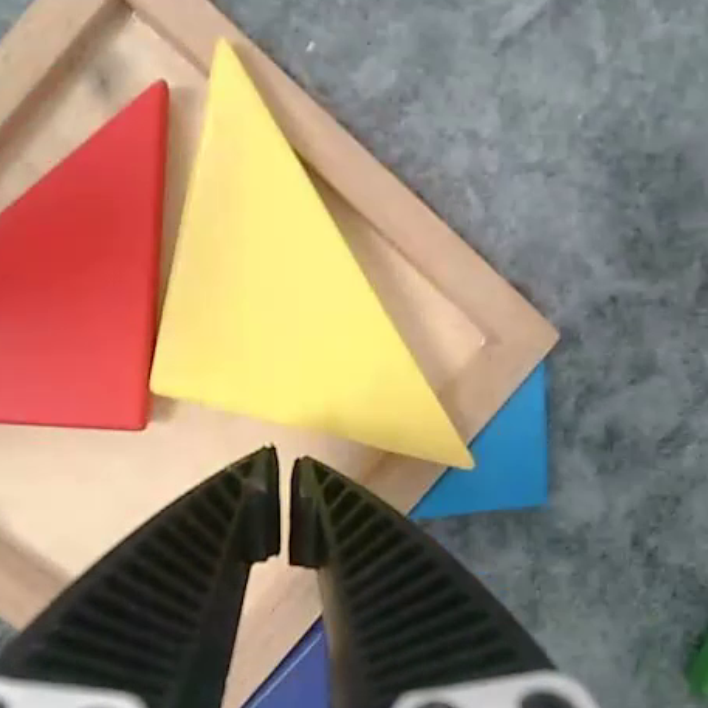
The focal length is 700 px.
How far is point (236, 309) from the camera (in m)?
0.142
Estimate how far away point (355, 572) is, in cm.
9.7
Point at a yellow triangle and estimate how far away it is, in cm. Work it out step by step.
Location: (270, 299)
Opposite edges: (152, 367), (350, 250)
Span in pixels = sqrt((350 - 152)**2 + (367 - 250)**2) = 230 px
Physical span ~ 4.7 cm
Distance from the camera = focal length * physical span / span in pixels = 700 * 4.7 / 230 = 14.3 cm
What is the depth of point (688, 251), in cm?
16.2
